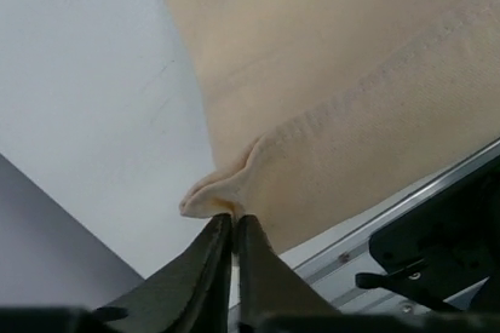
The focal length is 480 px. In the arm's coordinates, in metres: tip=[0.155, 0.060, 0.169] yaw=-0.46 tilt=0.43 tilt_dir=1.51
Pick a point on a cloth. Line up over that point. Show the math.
Cloth: pixel (375, 22)
Spot straight below the gripper: (294, 78)
Offset right in the image ≈ 0.044 m
Offset up in the image ≈ 0.034 m
Image right, in the arm's axes = (cos(yaw), sin(yaw)) = (cos(-0.46), sin(-0.46)) = (0.896, -0.444)
Image up, in the arm's axes = (-sin(yaw), cos(yaw)) = (0.444, 0.896)
Move = offset right × image right + offset up × image up = 0.044 × (0.896, -0.444) + 0.034 × (0.444, 0.896) = (0.055, 0.011) m
Target = tip + move = (0.155, 0.060) + (0.055, 0.011) = (0.210, 0.071) m
Length of the move = √(0.055² + 0.011²) = 0.056 m
Already lined up (within 0.02 m)? 0.056 ≥ 0.02, so no
